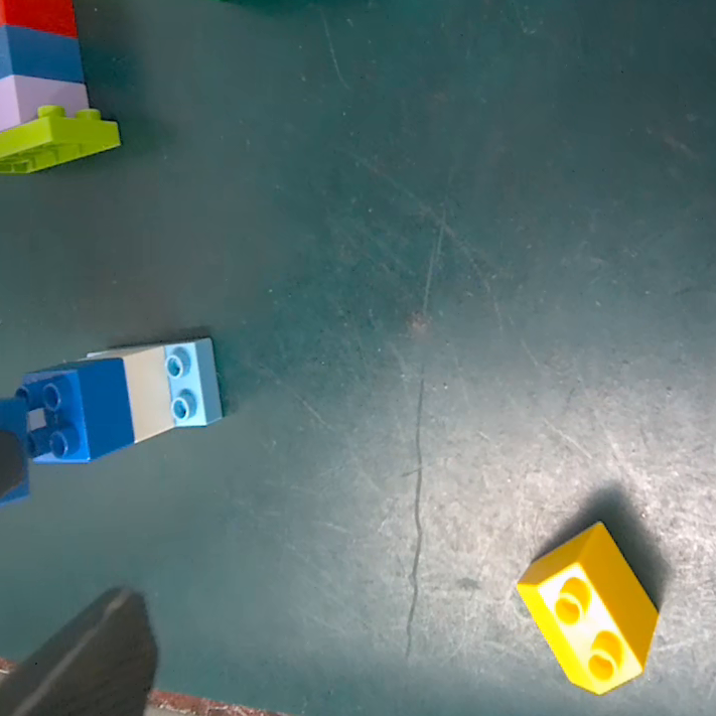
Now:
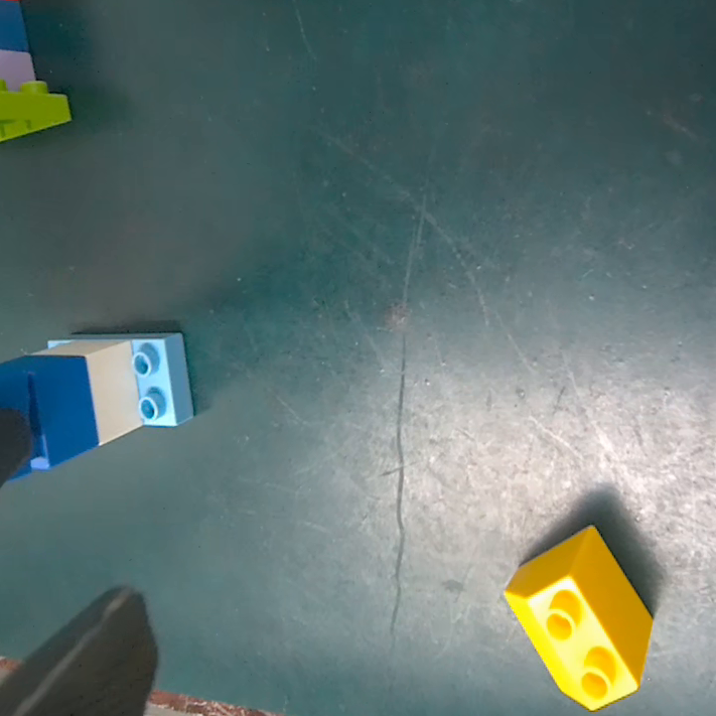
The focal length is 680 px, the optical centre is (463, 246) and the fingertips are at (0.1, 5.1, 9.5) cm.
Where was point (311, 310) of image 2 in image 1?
[337, 319]
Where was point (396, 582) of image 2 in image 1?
[413, 581]
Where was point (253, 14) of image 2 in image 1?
[290, 47]
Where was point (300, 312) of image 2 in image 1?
[327, 320]
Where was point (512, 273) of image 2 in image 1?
[524, 281]
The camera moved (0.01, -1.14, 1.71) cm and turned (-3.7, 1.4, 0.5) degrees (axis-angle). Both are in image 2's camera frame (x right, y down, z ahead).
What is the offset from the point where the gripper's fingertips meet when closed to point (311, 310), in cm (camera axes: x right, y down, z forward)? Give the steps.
Match in image 1: (337, 319)
Lens distortion: small
Corrected for the turn = (337, 319) rotated by (3.7, -1.4, -0.5) degrees = (321, 276)
Parallax in y = 276 - 310 = -34 px
Pixels from centre = 276 - 246 = 30 px
Depth = (focal length · move down - pixels from centre · move ahead) / parallax = (680 · (-1.14) - 30 · 1.71) / (-34) = (-775.2 - 51.3) / (-34) = -826.5 / (-34) = 24.3 cm
Right of the camera ≈ -5.4 cm
Down from the camera ≈ 2.1 cm
From the fingertips = (right, down, depth) - fingertips = (-5.4, 2.1, 24.3) - (0.1, 5.1, 9.5) = (-5.5, -3.0, 14.8) cm
If I closed now, would that point be between the fingertips? no
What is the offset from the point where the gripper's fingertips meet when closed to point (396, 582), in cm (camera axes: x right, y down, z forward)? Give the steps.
Match in image 1: (413, 581)
Lens distortion: small
Corrected for the turn = (413, 581) rotated by (3.7, -1.4, -0.5) degrees = (401, 529)
Parallax in y = 529 - 582 = -53 px
Pixels from centre = 529 - 246 = 283 px
Depth = (focal length · move down - pixels from centre · move ahead) / parallax = (680 · (-1.14) - 283 · 1.71) / (-53) = (-775.2 - 483.93) / (-53) = -1259.13 / (-53) = 23.8 cm
Right of the camera ≈ -2.4 cm
Down from the camera ≈ 11.0 cm
From the fingertips = (right, down, depth) - fingertips = (-2.4, 11.0, 23.8) - (0.1, 5.1, 9.5) = (-2.5, 5.9, 14.3) cm
If I closed now, would that point be between the fingertips? no
